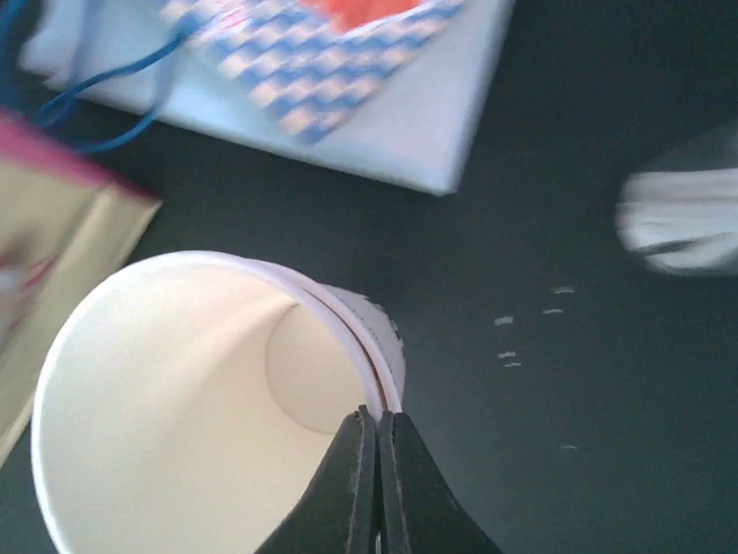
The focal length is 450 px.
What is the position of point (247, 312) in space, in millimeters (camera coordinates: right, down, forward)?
(-41, 12, 160)

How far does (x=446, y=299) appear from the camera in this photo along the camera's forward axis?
0.924 ft

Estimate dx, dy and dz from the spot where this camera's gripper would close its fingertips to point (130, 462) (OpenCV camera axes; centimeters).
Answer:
(-6.7, 1.7, 2.7)

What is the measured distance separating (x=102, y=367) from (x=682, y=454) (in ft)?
1.045

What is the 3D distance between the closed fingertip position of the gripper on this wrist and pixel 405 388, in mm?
190

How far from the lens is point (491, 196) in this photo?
28.2 centimetres

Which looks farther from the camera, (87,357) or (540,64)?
(540,64)

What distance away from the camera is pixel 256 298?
0.156 meters

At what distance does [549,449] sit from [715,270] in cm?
14.9

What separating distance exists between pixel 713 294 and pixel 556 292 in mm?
97

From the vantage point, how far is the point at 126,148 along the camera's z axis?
0.291m

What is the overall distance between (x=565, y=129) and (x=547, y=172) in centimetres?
3.0

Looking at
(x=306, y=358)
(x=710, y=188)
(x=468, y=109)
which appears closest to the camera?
(x=306, y=358)

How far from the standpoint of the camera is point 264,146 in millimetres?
284

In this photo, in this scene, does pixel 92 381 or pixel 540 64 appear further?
pixel 540 64

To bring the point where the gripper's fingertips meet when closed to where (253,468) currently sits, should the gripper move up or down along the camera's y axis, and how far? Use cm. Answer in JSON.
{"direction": "down", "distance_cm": 2.9}

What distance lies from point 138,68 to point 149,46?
1.5 centimetres

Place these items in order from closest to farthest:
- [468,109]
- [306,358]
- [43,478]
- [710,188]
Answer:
1. [43,478]
2. [306,358]
3. [710,188]
4. [468,109]

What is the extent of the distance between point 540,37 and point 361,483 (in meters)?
0.308

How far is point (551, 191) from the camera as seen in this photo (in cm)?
28.1

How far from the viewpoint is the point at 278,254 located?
28.6 cm

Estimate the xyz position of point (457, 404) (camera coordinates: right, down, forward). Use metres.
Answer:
(0.058, 0.078, 0.280)

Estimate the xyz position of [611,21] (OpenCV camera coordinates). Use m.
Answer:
(0.157, -0.163, 0.283)

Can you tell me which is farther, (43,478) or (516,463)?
(516,463)

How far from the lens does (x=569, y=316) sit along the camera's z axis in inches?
10.97

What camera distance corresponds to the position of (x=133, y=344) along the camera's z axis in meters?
0.123

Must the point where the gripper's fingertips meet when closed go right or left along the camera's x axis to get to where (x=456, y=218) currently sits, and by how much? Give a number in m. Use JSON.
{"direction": "right", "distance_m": 0.055}
